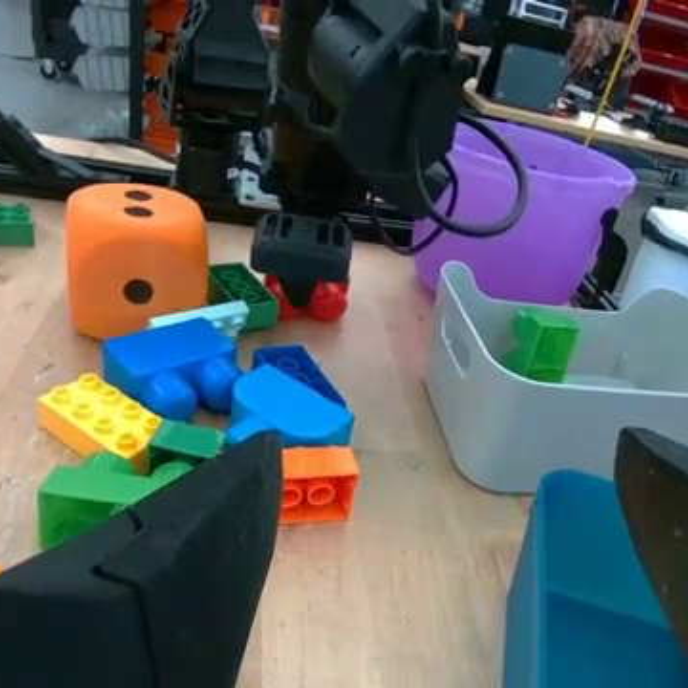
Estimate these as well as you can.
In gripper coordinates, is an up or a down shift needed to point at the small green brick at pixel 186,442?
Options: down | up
down
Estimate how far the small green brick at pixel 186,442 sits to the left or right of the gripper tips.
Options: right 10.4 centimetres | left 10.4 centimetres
left 10.4 centimetres
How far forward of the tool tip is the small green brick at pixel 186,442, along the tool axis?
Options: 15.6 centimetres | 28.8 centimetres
15.6 centimetres
